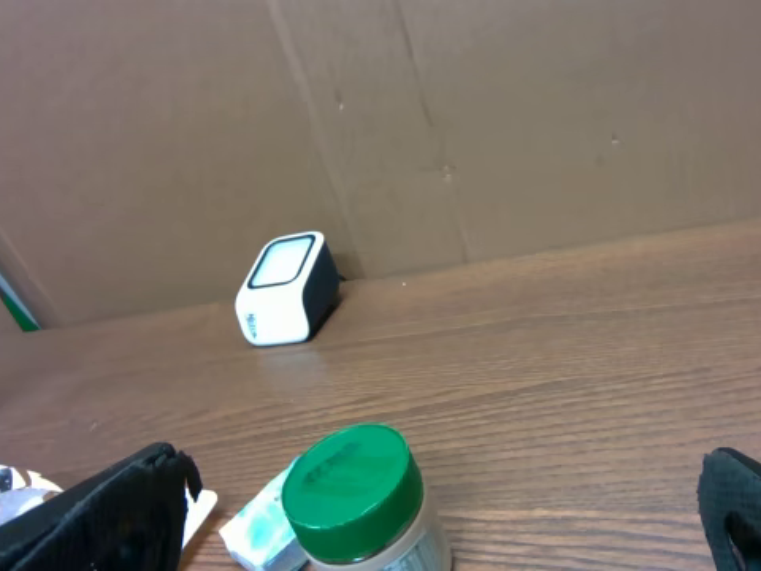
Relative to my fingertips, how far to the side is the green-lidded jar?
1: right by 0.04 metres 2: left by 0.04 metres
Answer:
2
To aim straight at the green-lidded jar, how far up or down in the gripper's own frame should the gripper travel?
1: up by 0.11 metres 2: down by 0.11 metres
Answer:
2
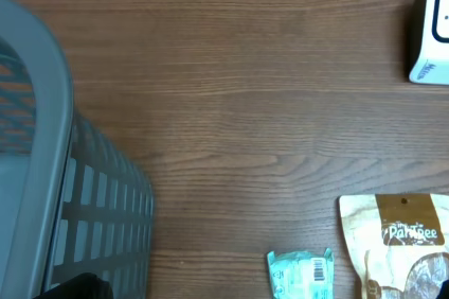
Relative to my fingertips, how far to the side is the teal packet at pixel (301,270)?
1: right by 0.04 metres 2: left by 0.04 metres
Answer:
1
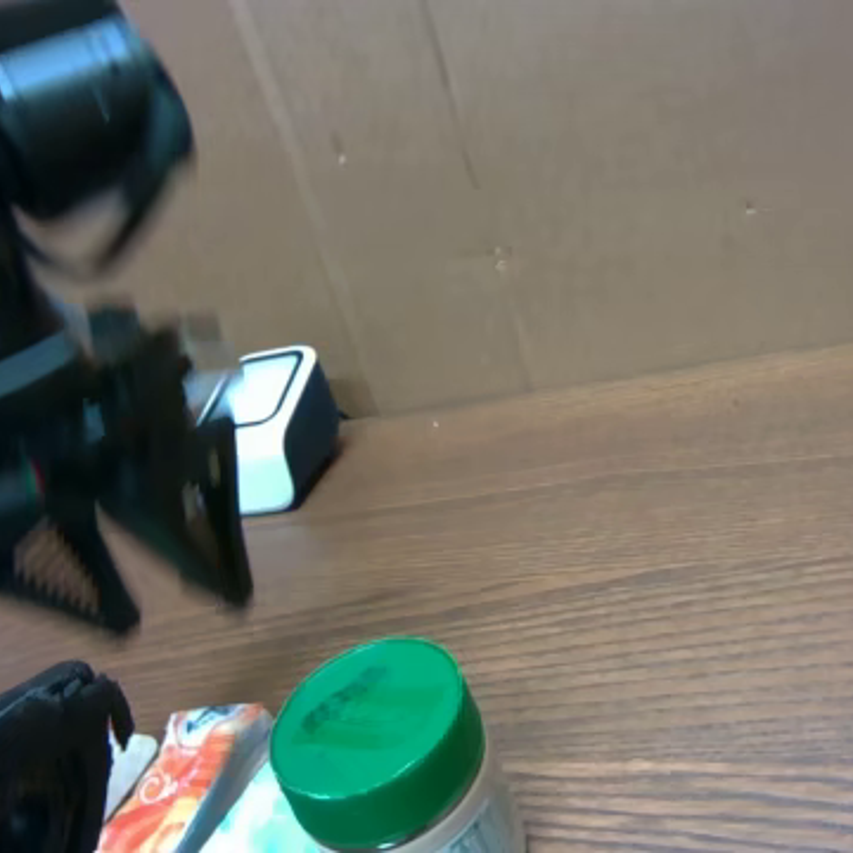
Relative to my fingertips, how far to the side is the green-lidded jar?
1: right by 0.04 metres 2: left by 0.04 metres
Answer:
2
